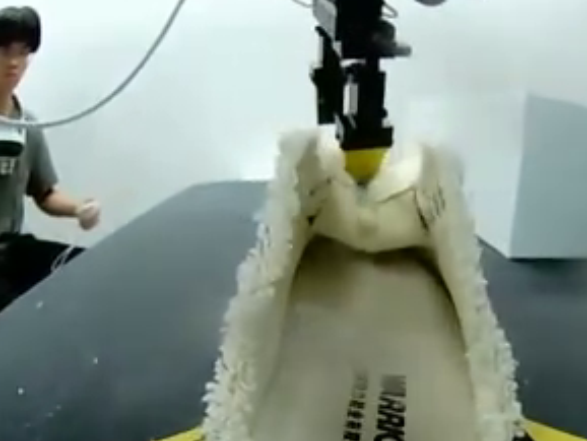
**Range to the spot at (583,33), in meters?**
approx. 1.00 meters

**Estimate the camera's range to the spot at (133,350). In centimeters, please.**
approx. 20 centimeters

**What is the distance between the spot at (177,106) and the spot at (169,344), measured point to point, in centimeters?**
approx. 125 centimeters

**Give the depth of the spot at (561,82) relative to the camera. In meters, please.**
approx. 1.09 meters

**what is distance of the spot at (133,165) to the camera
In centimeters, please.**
approx. 143 centimeters

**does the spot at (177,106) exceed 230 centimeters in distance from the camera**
nope

